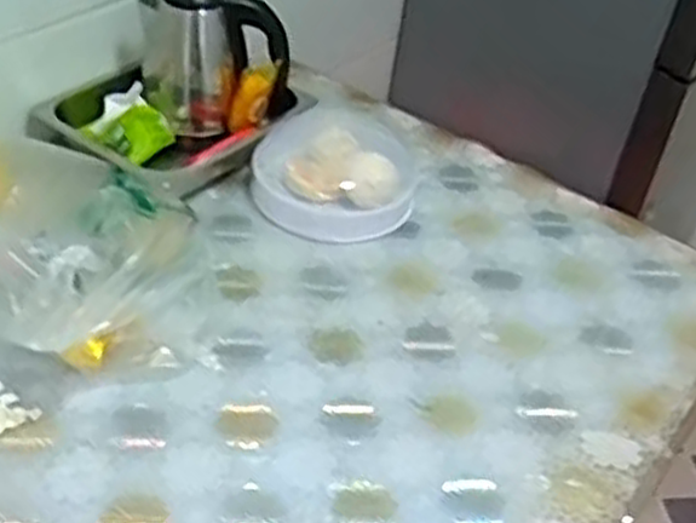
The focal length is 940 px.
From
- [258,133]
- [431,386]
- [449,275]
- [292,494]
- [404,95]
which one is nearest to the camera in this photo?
[292,494]

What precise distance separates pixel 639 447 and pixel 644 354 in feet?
0.488

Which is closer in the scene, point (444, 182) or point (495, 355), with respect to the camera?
point (495, 355)

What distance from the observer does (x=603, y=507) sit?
0.943 meters

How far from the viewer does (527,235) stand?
1.295 m

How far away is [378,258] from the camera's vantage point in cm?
125.3

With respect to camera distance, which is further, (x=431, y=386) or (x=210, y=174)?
(x=210, y=174)

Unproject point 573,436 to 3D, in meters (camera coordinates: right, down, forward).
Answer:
(0.242, 0.188, 1.015)

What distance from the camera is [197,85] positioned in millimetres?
1352

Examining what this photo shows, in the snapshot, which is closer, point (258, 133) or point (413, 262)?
point (413, 262)

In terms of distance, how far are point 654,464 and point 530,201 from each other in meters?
0.469

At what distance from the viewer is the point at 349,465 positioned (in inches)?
37.72

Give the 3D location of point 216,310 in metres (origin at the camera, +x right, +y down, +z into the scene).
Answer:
(-0.151, 0.056, 1.064)

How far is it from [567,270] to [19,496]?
0.731m

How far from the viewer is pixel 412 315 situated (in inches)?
44.60

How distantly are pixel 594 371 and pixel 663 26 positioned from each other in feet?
2.704

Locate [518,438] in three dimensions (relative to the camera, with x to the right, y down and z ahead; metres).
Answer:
(0.182, 0.189, 1.004)

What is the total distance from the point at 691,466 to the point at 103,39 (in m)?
1.458

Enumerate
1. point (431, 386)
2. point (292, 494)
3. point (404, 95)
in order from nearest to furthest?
point (292, 494), point (431, 386), point (404, 95)

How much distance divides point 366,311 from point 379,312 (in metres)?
0.016

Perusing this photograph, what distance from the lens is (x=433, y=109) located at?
225.8cm

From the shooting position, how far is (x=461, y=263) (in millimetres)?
1229

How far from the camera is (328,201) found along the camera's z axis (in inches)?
49.22
